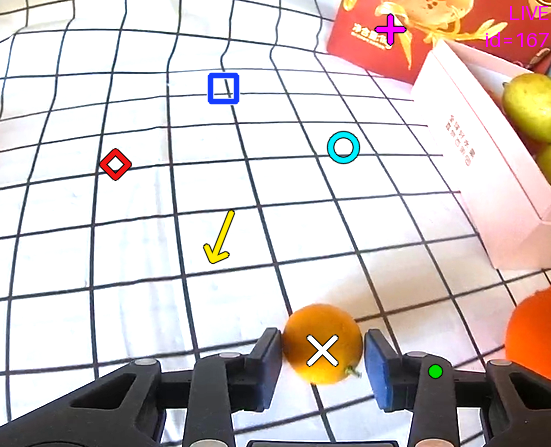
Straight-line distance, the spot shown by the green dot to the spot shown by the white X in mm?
54 mm.
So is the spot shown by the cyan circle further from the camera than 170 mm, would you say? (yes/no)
Yes.
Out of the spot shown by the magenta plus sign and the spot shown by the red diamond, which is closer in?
The spot shown by the red diamond.
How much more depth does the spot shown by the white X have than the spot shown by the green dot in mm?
48 mm.
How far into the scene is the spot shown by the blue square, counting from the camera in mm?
292 mm.
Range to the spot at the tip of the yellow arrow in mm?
194 mm.
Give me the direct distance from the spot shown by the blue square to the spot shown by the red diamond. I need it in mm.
113 mm.
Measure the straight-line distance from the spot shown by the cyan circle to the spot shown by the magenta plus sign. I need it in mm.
148 mm.
